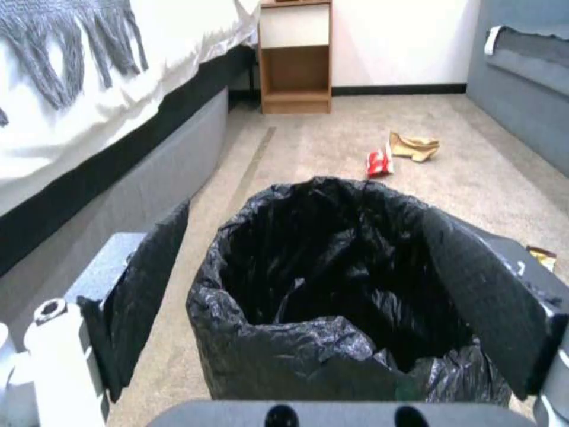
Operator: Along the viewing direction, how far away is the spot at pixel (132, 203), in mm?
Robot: 716 mm
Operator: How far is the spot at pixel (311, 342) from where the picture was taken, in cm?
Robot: 16.8 cm
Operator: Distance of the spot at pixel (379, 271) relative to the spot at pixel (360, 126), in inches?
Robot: 45.0 in
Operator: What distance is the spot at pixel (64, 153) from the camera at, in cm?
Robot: 45.3 cm
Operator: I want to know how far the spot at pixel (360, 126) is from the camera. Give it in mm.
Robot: 1440 mm
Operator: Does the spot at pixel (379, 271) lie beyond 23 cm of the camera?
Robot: Yes
